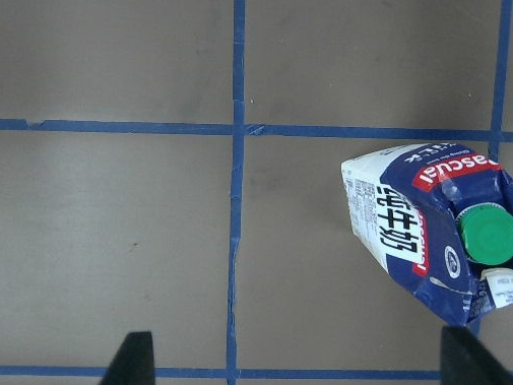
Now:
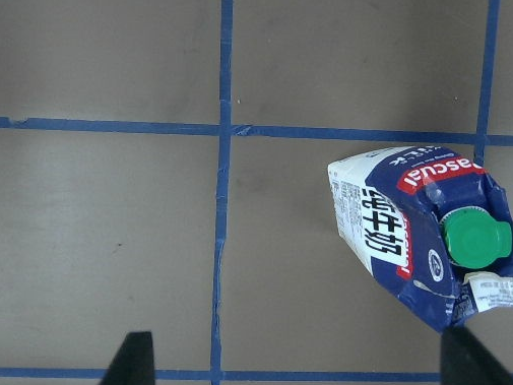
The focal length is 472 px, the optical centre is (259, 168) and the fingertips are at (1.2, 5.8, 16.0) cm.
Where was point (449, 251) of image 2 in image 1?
[466, 248]
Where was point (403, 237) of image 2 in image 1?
[419, 234]
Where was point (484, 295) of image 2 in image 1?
[501, 291]
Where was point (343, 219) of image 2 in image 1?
[358, 217]
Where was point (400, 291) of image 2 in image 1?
[417, 288]
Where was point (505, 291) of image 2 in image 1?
out of view
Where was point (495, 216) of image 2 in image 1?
[511, 213]
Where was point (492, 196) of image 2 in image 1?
[508, 192]
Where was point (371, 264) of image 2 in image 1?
[386, 262]
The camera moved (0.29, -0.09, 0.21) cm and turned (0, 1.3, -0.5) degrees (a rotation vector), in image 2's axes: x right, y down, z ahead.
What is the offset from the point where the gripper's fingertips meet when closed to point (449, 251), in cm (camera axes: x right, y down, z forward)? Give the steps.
In image 1: (466, 248)
Lens distortion: small
Corrected for the turn = (466, 248) rotated by (0, -1.3, 0.5) degrees = (453, 249)
Parallax in x = 453 - 449 = 4 px, too small to triangulate
Estimated depth ~ 25.2 cm
Right of the camera = (x - centre x) * depth / focal length = (449 - 259) * 25.2 / 472 = 10.1 cm
Down from the camera = (y - centre y) * depth / focal length = (251 - 168) * 25.2 / 472 = 4.4 cm
From the fingertips = (right, down, depth) - fingertips = (10.1, 4.4, 25.2) - (1.2, 5.8, 16.0) = (8.9, -1.4, 9.2) cm
If I closed now, would that point be between the fingertips? no
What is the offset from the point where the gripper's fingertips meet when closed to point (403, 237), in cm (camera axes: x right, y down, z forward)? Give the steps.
In image 1: (419, 234)
Lens distortion: small
Corrected for the turn = (419, 234) rotated by (0, -1.3, 0.5) degrees = (407, 235)
Parallax in x = 407 - 403 = 4 px, too small to triangulate
Estimated depth ~ 29.9 cm
Right of the camera = (x - centre x) * depth / focal length = (403 - 259) * 29.9 / 472 = 9.1 cm
Down from the camera = (y - centre y) * depth / focal length = (237 - 168) * 29.9 / 472 = 4.4 cm
From the fingertips = (right, down, depth) - fingertips = (9.1, 4.4, 29.9) - (1.2, 5.8, 16.0) = (7.9, -1.4, 13.9) cm
If I closed now, would that point be between the fingertips? no
